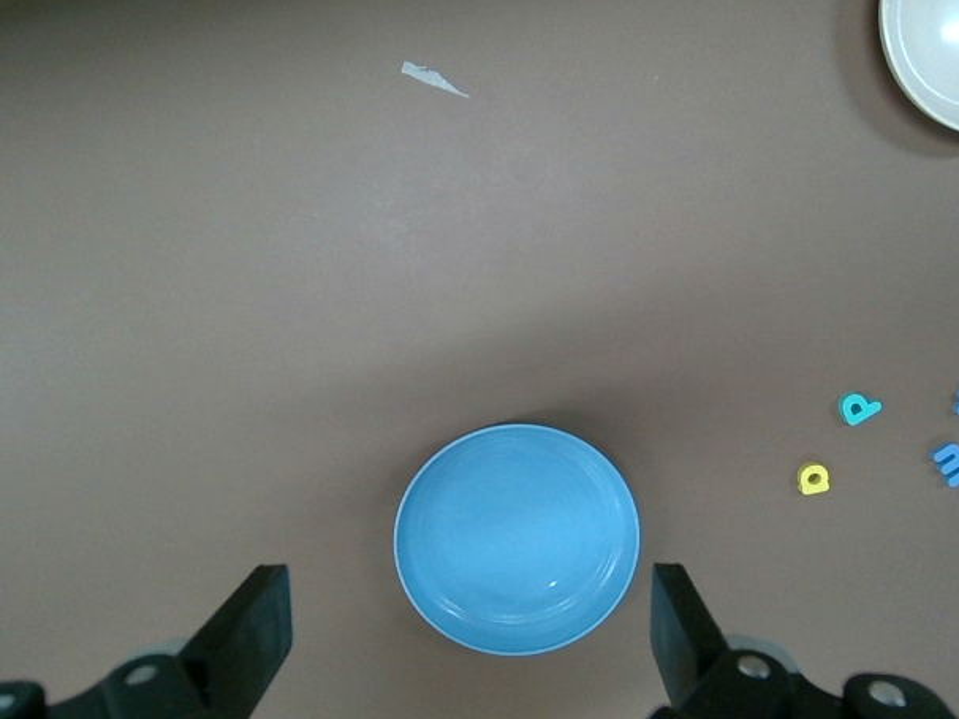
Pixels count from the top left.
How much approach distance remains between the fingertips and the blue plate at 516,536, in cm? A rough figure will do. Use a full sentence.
Only counting the approach direction, the blue plate at 516,536 is forward of the fingertip plane by 34 centimetres.

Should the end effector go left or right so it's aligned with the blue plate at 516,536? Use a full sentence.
To line up with the blue plate at 516,536, the gripper must shift right.

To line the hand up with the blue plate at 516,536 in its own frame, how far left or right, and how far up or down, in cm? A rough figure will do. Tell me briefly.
You'd move 1 centimetre to the right and 13 centimetres down.

